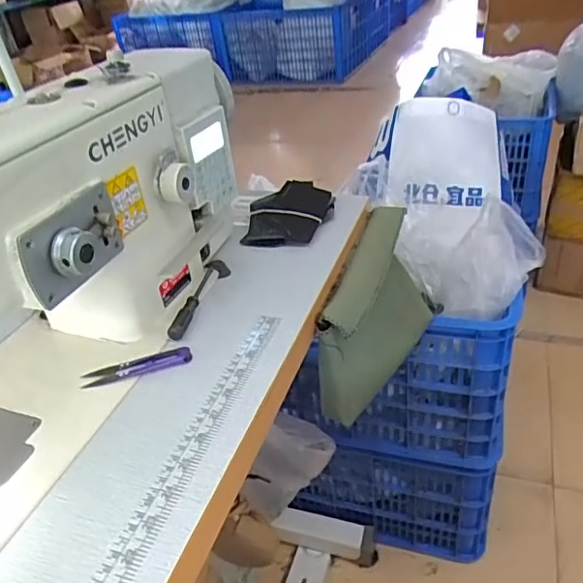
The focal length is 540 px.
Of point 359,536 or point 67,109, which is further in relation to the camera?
point 359,536

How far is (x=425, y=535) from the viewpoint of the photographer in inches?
42.24

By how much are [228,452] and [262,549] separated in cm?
26.1

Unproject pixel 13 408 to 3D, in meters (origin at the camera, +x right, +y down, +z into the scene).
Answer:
(-0.249, 0.104, 0.484)

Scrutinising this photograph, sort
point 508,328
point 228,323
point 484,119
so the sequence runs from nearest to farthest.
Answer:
point 228,323 → point 508,328 → point 484,119

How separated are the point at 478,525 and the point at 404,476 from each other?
0.561 ft

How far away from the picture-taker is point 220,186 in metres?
0.61

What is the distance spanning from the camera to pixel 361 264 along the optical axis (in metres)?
0.68

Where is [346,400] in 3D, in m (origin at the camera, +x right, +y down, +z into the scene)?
(0.065, 0.130, 0.646)

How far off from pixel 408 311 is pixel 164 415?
39.8 centimetres

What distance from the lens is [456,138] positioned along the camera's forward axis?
0.95 metres

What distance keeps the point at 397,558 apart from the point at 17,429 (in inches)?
34.25

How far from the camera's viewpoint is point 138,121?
493 millimetres

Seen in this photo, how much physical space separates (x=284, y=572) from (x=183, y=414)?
2.542 ft

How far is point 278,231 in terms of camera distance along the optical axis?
0.67 metres

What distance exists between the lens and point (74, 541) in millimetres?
374

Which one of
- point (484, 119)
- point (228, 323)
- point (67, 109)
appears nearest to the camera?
point (67, 109)

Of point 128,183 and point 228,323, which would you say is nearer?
point 128,183

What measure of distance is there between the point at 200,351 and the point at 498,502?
0.90 m

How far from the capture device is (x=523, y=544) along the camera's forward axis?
1.08 m

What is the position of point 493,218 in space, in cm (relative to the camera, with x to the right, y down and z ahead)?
(29.1, -10.5, 78.3)

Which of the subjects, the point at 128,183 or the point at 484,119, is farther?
the point at 484,119

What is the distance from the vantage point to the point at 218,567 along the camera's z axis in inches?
27.54
